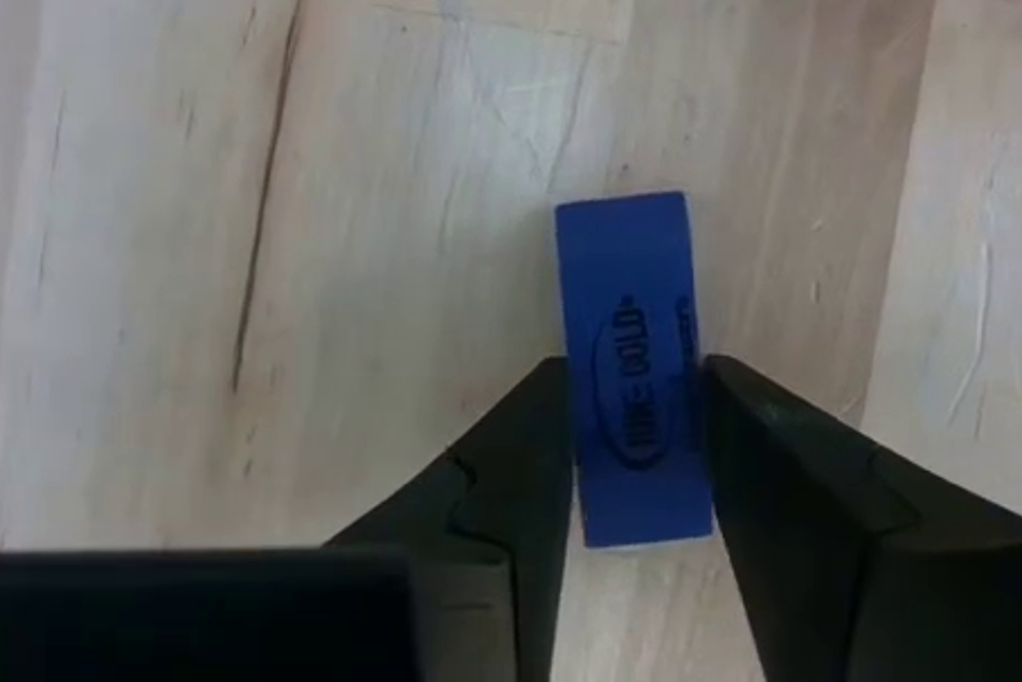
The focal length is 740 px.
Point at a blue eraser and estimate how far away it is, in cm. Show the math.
Position in the image: (622, 235)
Opposite edges: (620, 199), (648, 542)
Apparent span = √((648 - 620)² + (542 - 199)²) = 344 px
True span ≈ 4.6 cm
Distance = focal length · true span / apparent span = 740 · 4.6 / 344 = 9.9 cm
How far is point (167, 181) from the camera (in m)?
0.11
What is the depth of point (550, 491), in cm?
7.7
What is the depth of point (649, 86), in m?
0.11
